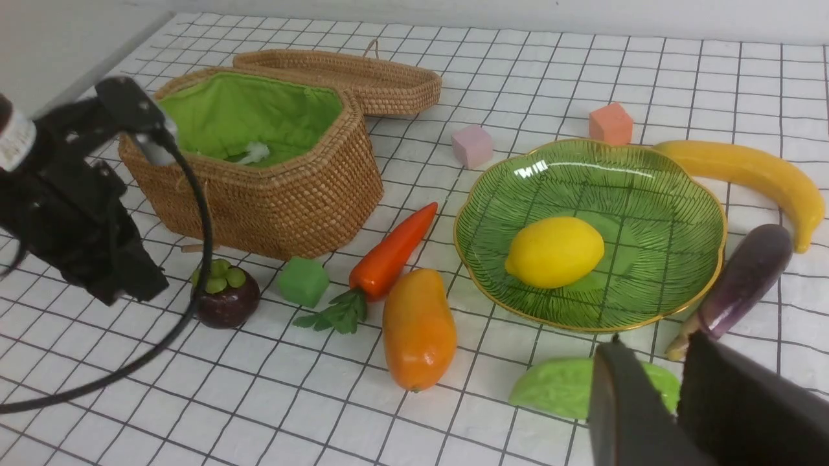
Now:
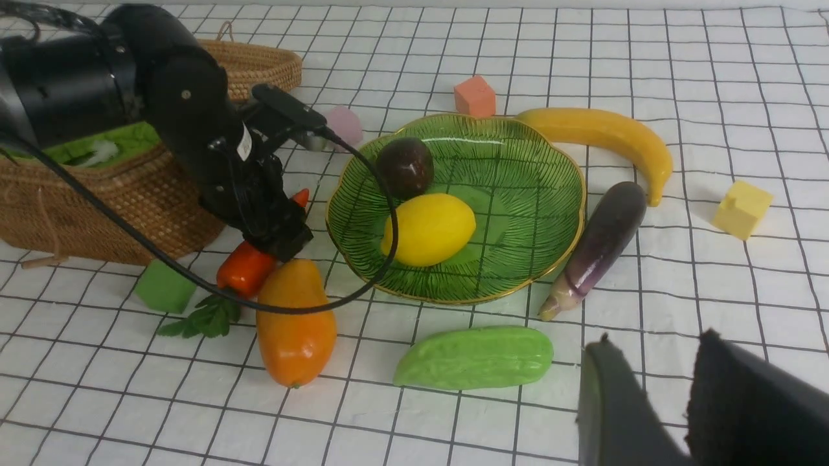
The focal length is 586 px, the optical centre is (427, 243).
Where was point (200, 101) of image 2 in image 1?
moved
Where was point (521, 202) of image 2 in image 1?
[653, 234]
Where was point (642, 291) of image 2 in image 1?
[782, 341]
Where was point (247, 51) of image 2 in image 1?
[390, 68]
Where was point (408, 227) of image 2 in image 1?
[534, 247]
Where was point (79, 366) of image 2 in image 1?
[219, 345]
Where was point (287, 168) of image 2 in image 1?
[418, 182]
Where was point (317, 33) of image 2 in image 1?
[455, 54]
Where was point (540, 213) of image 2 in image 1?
[673, 248]
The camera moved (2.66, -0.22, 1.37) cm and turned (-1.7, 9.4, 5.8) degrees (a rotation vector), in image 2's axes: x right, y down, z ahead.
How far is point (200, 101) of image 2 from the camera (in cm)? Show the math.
In image 1: it moved, so can't triangulate
Depth by eye ≈ 39.1 cm
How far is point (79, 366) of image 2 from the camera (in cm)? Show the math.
In image 1: (219, 345)
Lens distortion: small
With the camera's turn undone = (219, 345) rotated by (1.7, -9.4, -5.8) degrees = (116, 361)
Shift in x = 116 - 79 = 37 px
Pixels from centre = 116 - 427 = -311 px
Depth = (focal length × move right - pixels from centre × move ahead) / shift = (586 × 2.66 - (-311) × 1.37) / 37 = (1558.76 - (-426.07)) / 37 = 1984.83 / 37 = 53.6 cm
